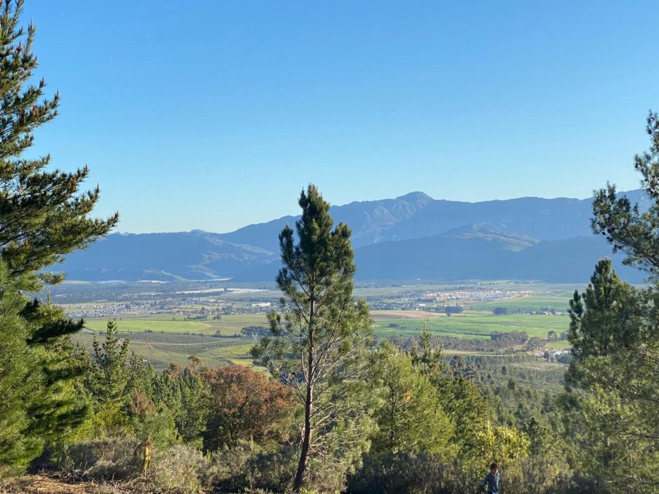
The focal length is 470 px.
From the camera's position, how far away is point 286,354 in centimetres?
1407

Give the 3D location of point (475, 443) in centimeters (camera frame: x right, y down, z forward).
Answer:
(804, 1086, 2583)

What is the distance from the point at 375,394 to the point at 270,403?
19481mm

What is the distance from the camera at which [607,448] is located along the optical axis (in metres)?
11.0

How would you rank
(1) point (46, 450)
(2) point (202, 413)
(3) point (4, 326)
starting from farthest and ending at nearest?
1. (2) point (202, 413)
2. (1) point (46, 450)
3. (3) point (4, 326)

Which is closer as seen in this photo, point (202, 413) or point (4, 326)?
point (4, 326)

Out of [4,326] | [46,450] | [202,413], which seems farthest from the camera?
[202,413]

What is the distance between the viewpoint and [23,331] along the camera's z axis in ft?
25.4

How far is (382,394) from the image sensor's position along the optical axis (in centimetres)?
1466

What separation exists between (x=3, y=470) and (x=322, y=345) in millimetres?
8195

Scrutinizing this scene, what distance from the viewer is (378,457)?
16.8 meters

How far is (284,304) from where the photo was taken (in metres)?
14.2

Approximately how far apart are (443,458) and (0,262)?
19512 mm

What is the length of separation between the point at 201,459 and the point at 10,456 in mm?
6030

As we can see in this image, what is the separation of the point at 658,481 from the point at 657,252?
4890 mm

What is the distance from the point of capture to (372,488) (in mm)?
14117

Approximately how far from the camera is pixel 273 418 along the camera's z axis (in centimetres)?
3147

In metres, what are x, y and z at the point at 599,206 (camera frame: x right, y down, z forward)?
(6.41, -0.97, 11.12)

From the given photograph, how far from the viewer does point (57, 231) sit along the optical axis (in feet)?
36.7

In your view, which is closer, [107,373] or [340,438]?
[340,438]

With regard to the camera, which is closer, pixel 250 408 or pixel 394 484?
pixel 394 484

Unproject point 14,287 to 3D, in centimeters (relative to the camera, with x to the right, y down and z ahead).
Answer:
(-613, 78, 912)

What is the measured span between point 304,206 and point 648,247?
8.83 m
